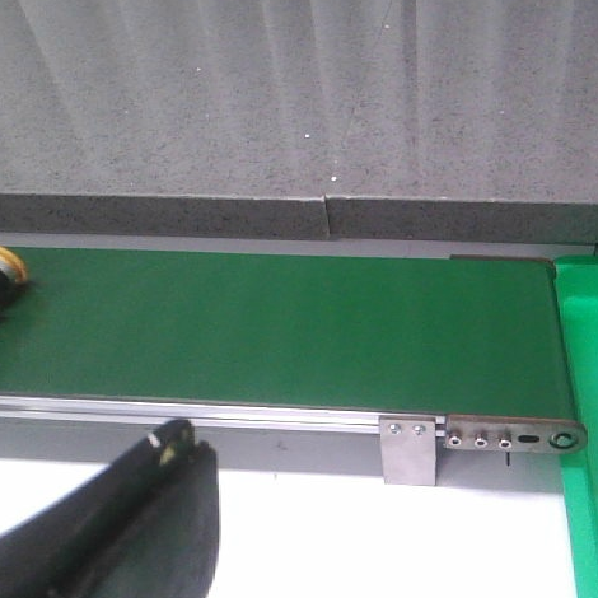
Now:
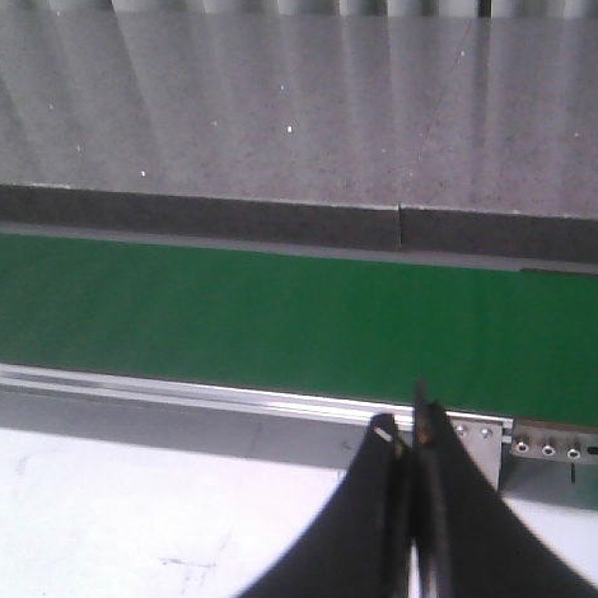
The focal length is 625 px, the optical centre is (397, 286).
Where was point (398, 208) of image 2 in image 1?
[324, 198]
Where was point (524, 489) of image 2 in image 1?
[462, 475]
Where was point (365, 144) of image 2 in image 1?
[288, 129]
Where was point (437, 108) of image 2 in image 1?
[361, 88]
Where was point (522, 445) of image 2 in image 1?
[455, 439]
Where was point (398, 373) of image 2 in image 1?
[329, 374]
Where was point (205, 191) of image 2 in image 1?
[118, 188]
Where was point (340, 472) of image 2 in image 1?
[276, 474]
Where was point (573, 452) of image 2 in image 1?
[504, 442]
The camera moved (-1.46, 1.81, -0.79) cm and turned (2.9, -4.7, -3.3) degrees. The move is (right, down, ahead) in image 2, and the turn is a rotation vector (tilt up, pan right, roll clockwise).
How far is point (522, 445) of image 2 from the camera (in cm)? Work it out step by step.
Same point in image 1: (455, 439)
Lens distortion: small
Corrected for the turn = (455, 439) rotated by (-2.9, 4.7, 3.3) degrees = (498, 479)
Parallax in y = 479 - 445 = 34 px
Pixels from centre = 479 - 286 = 193 px
Depth = (focal length × move down - pixels from centre × move ahead) / parallax = (625 × 1.81 - 193 × (-0.79)) / 34 = (1131.25 - (-152.47)) / 34 = 1283.72 / 34 = 37.8 cm
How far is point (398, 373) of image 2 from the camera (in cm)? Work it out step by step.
Same point in image 1: (329, 374)
Lens distortion: small
Corrected for the turn = (329, 374) rotated by (-2.9, 4.7, 3.3) degrees = (374, 403)
Parallax in y = 403 - 373 = 30 px
Pixels from centre = 403 - 286 = 117 px
Depth = (focal length × move down - pixels from centre × move ahead) / parallax = (625 × 1.81 - 117 × (-0.79)) / 30 = (1131.25 - (-92.43)) / 30 = 1223.68 / 30 = 40.8 cm
